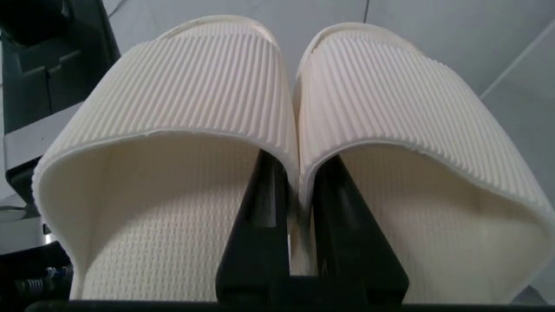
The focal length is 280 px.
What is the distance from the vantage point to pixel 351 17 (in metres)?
0.69

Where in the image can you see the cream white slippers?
(208, 95)
